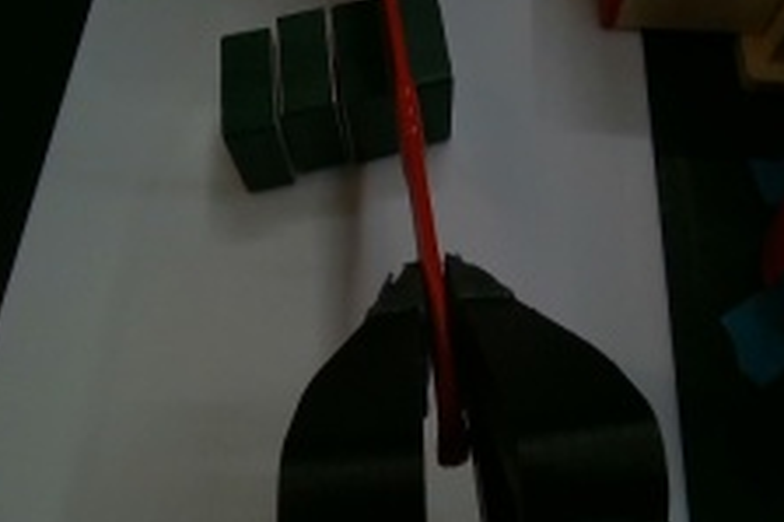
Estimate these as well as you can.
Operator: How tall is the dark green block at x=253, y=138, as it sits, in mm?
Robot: Its top is 39 millimetres up.
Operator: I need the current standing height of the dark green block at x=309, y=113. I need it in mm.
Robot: It stands 38 millimetres high.
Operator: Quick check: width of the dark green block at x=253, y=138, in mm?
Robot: Probably around 20 millimetres.
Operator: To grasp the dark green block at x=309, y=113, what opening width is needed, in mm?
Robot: roughly 19 millimetres
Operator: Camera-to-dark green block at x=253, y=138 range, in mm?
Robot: The depth is 213 millimetres.
